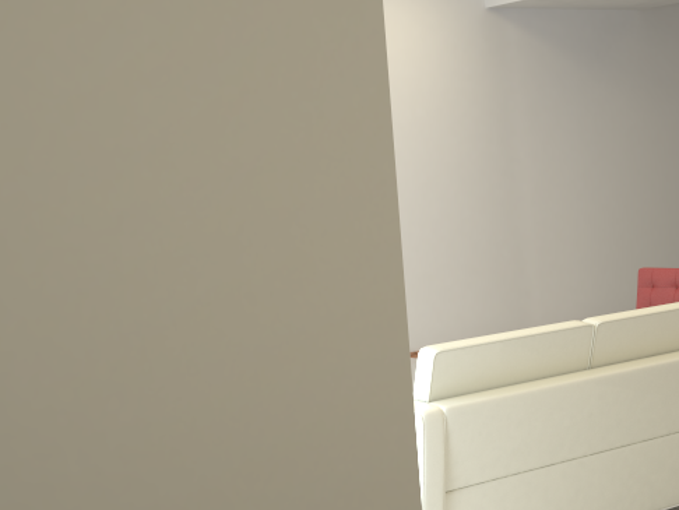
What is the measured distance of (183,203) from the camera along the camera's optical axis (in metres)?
1.88

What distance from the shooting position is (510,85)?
33.8 ft

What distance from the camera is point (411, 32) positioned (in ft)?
31.7

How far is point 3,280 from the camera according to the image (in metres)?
1.71

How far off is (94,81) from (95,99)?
27 mm

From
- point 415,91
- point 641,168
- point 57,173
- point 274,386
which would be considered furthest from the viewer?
point 641,168

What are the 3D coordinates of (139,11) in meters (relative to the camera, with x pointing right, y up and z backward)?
(-0.30, 0.37, -1.83)

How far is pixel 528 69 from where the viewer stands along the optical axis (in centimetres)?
1041

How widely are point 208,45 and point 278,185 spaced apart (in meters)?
0.25

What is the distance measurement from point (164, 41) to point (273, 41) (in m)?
0.20

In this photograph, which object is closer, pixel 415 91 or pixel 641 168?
pixel 415 91

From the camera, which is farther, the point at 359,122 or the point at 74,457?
the point at 359,122

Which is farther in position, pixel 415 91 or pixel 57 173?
pixel 415 91

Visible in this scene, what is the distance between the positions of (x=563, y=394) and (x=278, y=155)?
2788 millimetres

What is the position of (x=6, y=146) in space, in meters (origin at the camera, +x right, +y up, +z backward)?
(-0.47, 0.15, -1.71)

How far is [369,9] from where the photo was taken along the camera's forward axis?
6.84 ft

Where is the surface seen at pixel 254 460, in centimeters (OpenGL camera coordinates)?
(-13, -32, -196)

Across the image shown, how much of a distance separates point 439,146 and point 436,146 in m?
0.03

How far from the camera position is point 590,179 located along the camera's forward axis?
1085 centimetres

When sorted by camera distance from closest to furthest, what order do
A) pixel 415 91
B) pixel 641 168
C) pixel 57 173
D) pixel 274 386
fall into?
pixel 57 173, pixel 274 386, pixel 415 91, pixel 641 168

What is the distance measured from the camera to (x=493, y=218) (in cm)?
1019

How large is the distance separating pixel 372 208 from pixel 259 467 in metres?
0.46

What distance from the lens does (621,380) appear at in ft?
15.5
